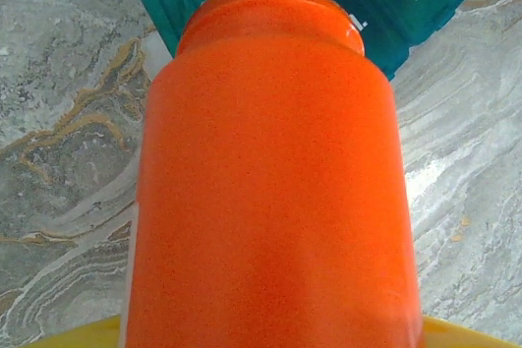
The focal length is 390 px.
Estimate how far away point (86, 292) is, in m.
0.122
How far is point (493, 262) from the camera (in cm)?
16.0
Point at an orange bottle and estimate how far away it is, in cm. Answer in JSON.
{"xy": [275, 309], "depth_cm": 5.4}
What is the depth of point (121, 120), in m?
0.121
